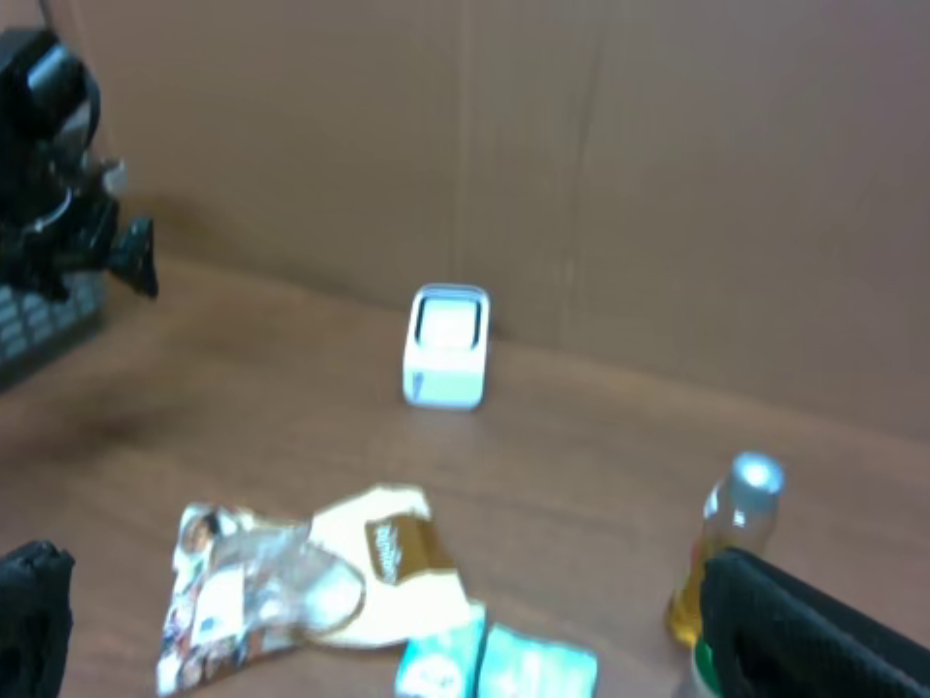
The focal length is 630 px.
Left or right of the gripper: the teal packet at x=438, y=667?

right

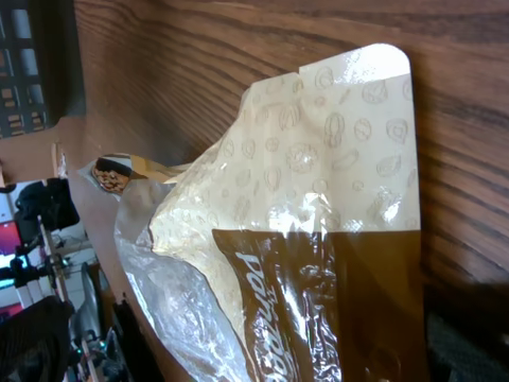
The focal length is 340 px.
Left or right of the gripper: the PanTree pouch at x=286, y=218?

right

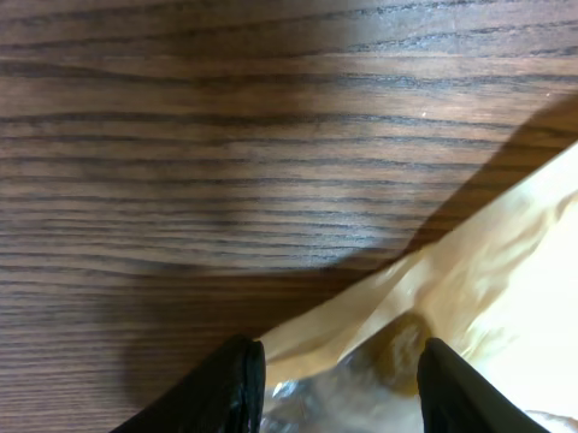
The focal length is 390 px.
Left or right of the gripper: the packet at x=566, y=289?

right

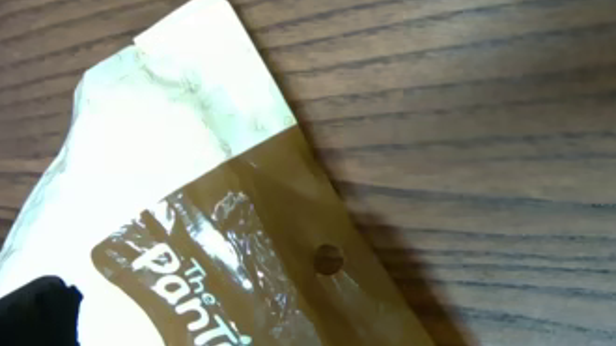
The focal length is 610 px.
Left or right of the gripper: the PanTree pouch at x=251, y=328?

left

